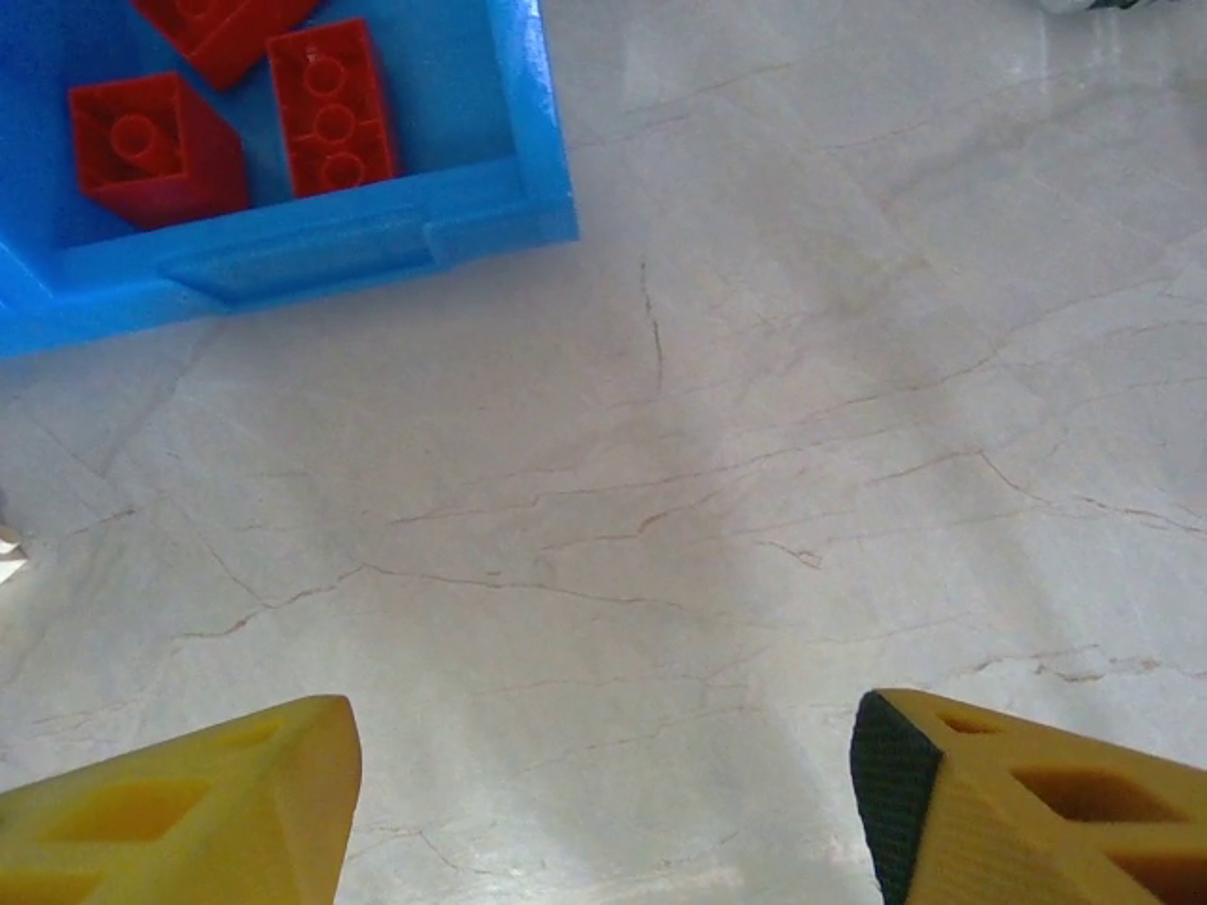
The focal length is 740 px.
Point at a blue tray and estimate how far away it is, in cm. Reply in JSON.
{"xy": [483, 189], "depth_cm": 19.5}
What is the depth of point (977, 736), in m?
0.08
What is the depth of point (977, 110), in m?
0.25
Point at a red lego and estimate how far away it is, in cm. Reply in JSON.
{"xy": [157, 155], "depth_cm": 21.3}
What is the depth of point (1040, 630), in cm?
23.3
